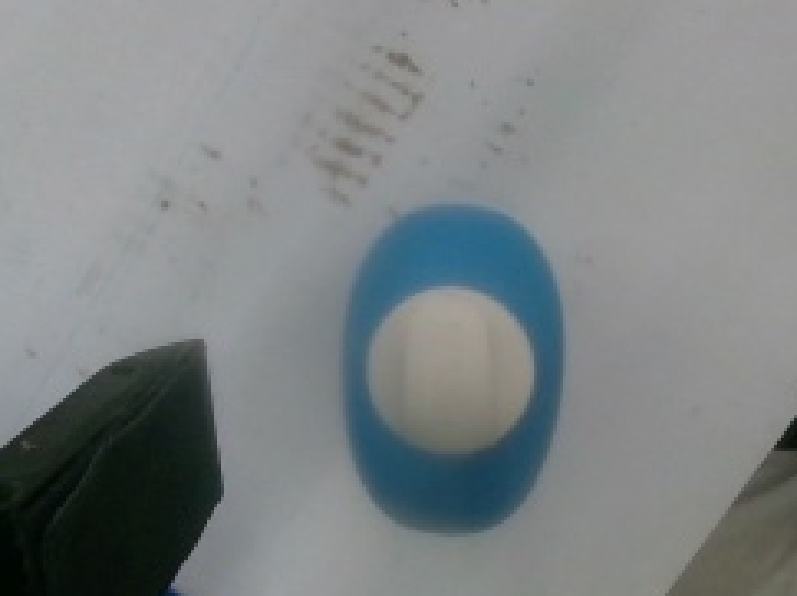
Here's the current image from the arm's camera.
Edge to edge, the white cap near <449, 370> spans 3.1 centimeters.
